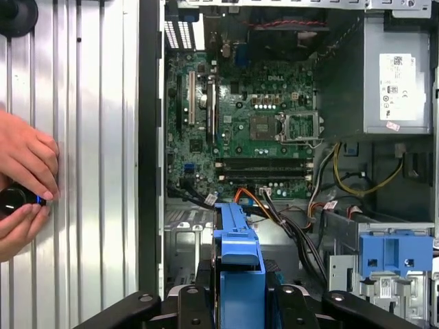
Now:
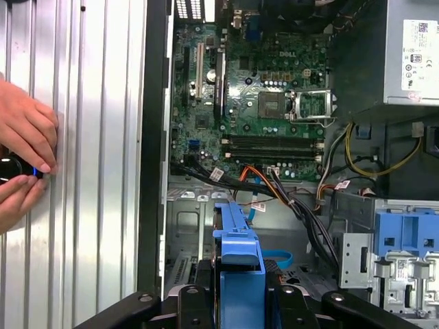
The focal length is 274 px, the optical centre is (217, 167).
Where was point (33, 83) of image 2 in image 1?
[33, 114]
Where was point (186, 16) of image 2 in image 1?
[177, 46]
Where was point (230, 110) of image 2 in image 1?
[223, 134]
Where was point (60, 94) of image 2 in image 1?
[59, 123]
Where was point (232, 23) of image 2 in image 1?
[222, 51]
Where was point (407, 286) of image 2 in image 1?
[391, 302]
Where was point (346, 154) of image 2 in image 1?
[334, 173]
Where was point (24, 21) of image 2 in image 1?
[23, 54]
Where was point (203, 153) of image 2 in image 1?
[198, 176]
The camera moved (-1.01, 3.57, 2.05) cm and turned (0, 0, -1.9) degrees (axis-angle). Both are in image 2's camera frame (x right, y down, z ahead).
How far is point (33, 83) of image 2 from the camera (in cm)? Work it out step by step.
Match in image 1: (33, 114)
Lens distortion: small
Without the rotation = (33, 114) rotated by (0, 0, 1.9) degrees = (35, 108)
Disparity in y = 108 − 83 = 25 px
Pixels from centre = 108 − 167 = -59 px
Depth = (focal length × move down − pixels from centre × move ahead) ÷ disparity = (274 × 3.57 − (-59) × 2.05) ÷ 25 = (978.18 − (-120.95)) ÷ 25 = 1099.13 ÷ 25 = 44.0 cm
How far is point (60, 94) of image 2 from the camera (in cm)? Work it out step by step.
Match in image 1: (59, 123)
Lens distortion: small
Without the rotation = (59, 123) rotated by (0, 0, 1.9) degrees = (61, 118)
Disparity in y = 118 − 94 = 24 px
Pixels from centre = 118 − 167 = -49 px
Depth = (focal length × move down − pixels from centre × move ahead) ÷ disparity = (274 × 3.57 − (-49) × 2.05) ÷ 24 = (978.18 − (-100.45)) ÷ 24 = 1078.63 ÷ 24 = 44.9 cm
